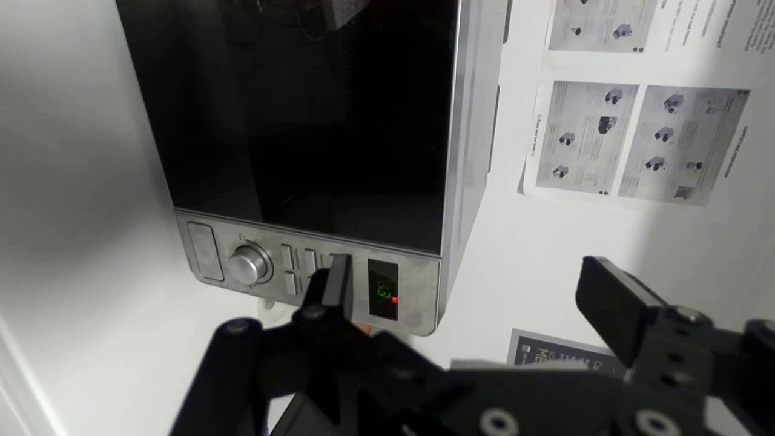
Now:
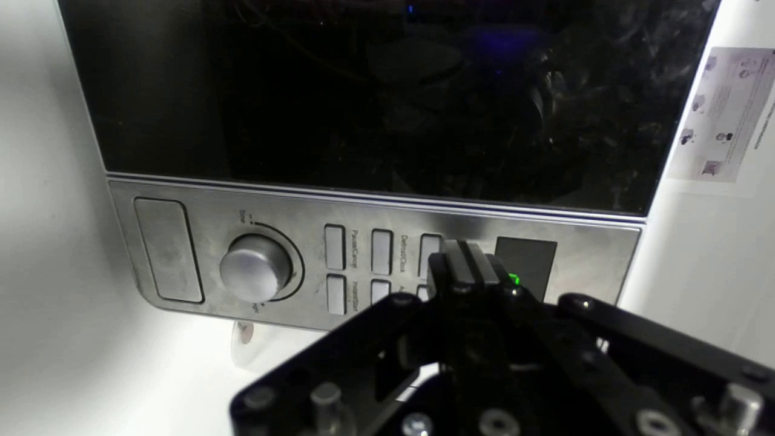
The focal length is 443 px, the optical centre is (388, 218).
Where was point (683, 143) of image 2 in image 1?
[654, 174]
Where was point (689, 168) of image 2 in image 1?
[661, 195]
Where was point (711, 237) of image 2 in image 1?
[685, 258]
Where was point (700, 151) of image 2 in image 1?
[670, 182]
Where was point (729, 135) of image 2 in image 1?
[697, 169]
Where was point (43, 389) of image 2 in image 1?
[131, 330]
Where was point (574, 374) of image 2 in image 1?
on the gripper
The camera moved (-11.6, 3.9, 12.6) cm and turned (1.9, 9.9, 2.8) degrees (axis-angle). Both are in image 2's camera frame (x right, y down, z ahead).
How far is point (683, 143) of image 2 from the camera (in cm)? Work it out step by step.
Match in image 1: (654, 174)
Lens distortion: small
With the camera's turn undone = (654, 174) rotated by (-1.9, -9.9, -2.8) degrees = (556, 182)
Disparity in x = 556 - 683 = -127 px
Pixels from centre = 556 - 388 = 168 px
Depth = (focal length * move right - pixels from centre * move ahead) / disparity = (443 * (-11.6) - 168 * 12.6) / (-127) = (-5138.8 - 2116.8) / (-127) = -7255.6 / (-127) = 57.1 cm
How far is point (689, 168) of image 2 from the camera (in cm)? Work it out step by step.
Match in image 1: (661, 195)
Lens distortion: small
With the camera's turn undone = (661, 195) rotated by (-1.9, -9.9, -2.8) degrees = (563, 201)
Disparity in x = 563 - 689 = -126 px
Pixels from centre = 563 - 388 = 175 px
Depth = (focal length * move right - pixels from centre * move ahead) / disparity = (443 * (-11.6) - 175 * 12.6) / (-126) = (-5138.8 - 2205) / (-126) = -7343.8 / (-126) = 58.3 cm
